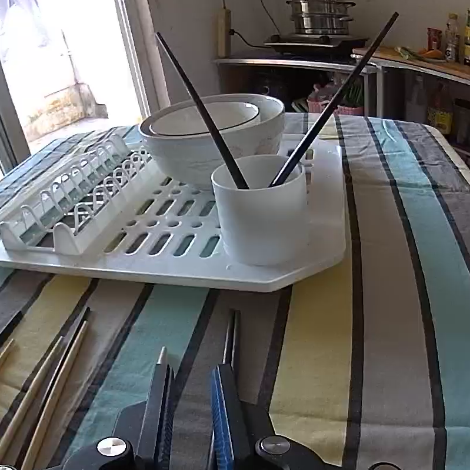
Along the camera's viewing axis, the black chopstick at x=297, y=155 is 24.3 cm out.
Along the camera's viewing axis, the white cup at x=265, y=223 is 23.8 cm out.
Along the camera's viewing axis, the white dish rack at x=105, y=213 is 35.1 cm out.
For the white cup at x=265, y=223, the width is 6.3 cm.
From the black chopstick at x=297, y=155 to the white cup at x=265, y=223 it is 6.0 cm.
